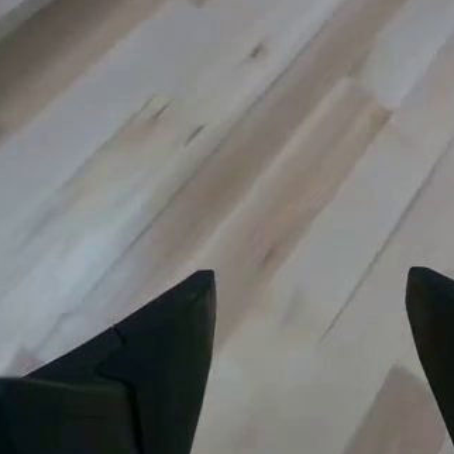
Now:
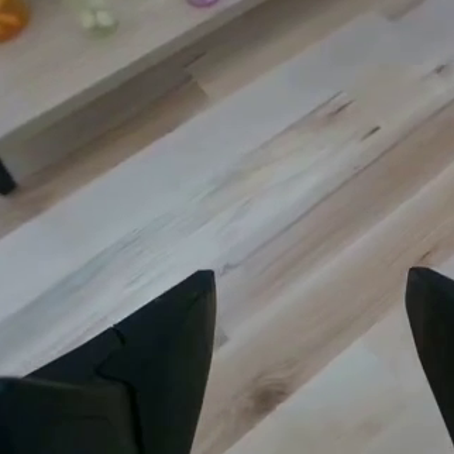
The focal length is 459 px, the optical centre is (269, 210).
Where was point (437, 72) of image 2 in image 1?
[253, 55]
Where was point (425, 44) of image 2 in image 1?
[236, 26]
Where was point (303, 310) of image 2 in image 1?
hidden
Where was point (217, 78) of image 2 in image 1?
[10, 102]
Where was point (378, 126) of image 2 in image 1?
[202, 125]
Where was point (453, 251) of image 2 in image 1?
[296, 241]
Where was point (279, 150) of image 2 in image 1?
[98, 172]
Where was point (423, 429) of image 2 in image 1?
[294, 424]
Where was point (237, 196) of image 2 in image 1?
[60, 235]
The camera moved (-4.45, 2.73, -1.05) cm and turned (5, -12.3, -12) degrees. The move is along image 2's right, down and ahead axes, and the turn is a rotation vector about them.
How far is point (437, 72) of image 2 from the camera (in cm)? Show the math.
Match in image 1: (253, 55)
Lens distortion: small
Without the rotation = (253, 55) rotated by (-5, 12.3, 12) degrees = (380, 106)
Shift in x = 380 − 437 = -57 px
Pixels from centre = 380 − 269 = 111 px
Depth = (focal length × move right − pixels from centre × move ahead) ÷ shift = (459 × (-4.45) − 111 × (-1.05)) ÷ (-57) = (-2042.55 − (-116.55)) ÷ (-57) = -1926 ÷ (-57) = 33.8 cm
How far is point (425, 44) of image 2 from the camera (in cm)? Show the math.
Match in image 1: (236, 26)
Lens distortion: small
Without the rotation = (236, 26) rotated by (-5, 12.3, 12) degrees = (368, 76)
Shift in x = 368 − 425 = -57 px
Pixels from centre = 368 − 269 = 99 px
Depth = (focal length × move right − pixels from centre × move ahead) ÷ shift = (459 × (-4.45) − 99 × (-1.05)) ÷ (-57) = (-2042.55 − (-103.95)) ÷ (-57) = -1938.6 ÷ (-57) = 34.0 cm
